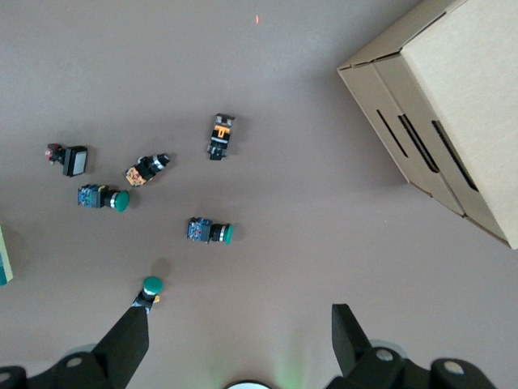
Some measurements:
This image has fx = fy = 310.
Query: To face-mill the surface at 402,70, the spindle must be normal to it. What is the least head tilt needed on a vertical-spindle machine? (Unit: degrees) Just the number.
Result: 90
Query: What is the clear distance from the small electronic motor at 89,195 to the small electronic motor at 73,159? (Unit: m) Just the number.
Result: 0.02
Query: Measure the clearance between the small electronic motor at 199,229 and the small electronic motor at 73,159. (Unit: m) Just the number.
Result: 0.20
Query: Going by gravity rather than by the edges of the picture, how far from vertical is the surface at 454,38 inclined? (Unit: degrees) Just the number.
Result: 88
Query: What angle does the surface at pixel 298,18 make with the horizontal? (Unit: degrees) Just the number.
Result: 0
